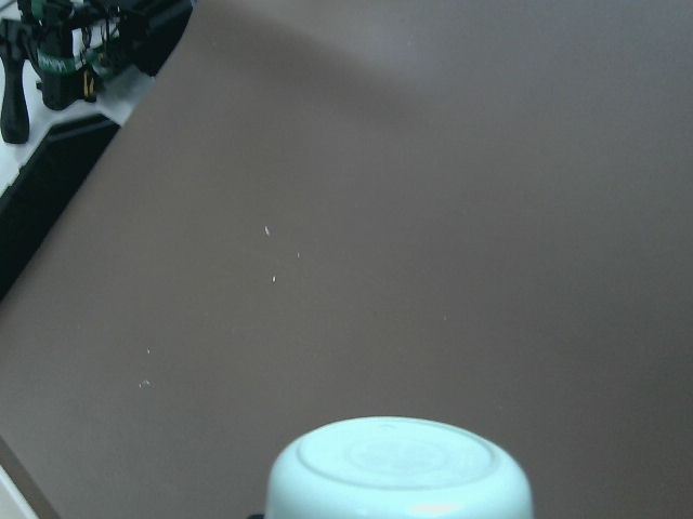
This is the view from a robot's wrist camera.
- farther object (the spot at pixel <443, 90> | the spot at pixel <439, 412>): the spot at pixel <443, 90>
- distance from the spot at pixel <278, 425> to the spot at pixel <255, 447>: 2.6 cm
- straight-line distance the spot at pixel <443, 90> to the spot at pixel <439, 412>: 25.4 cm
